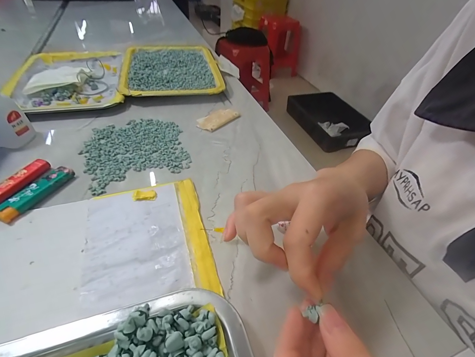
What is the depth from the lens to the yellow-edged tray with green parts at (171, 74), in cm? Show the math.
Edge pixels: (119, 77), (222, 77)
Real size parallel to the image plane ≈ 21.3 cm
Size in pixels = 222 - 119 = 103 px
Focal length ≈ 250 px
Depth = focal length × real size / size in pixels = 250 × 21.3 / 103 = 51.7 cm
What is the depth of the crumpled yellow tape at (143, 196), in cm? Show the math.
Edge pixels: (132, 195), (157, 194)
Real size parallel to the image plane ≈ 2.7 cm
Size in pixels = √((157 - 132)² + (195 - 194)²) = 25 px
Depth = focal length × real size / size in pixels = 250 × 2.7 / 25 = 27.0 cm
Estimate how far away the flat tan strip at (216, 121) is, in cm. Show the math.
Edge pixels: (200, 128), (234, 110)
Real size parallel to the image plane ≈ 6.1 cm
Size in pixels = √((234 - 200)² + (128 - 110)²) = 38 px
Depth = focal length × real size / size in pixels = 250 × 6.1 / 38 = 40.1 cm
